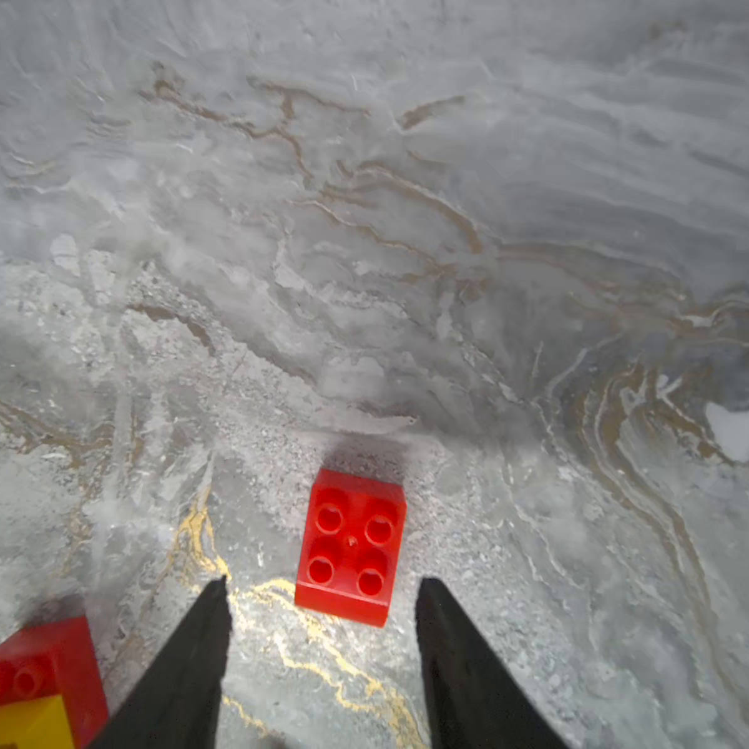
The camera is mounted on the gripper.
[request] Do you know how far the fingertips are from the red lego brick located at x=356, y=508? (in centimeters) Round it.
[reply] The distance from the fingertips to the red lego brick located at x=356, y=508 is 5 centimeters.
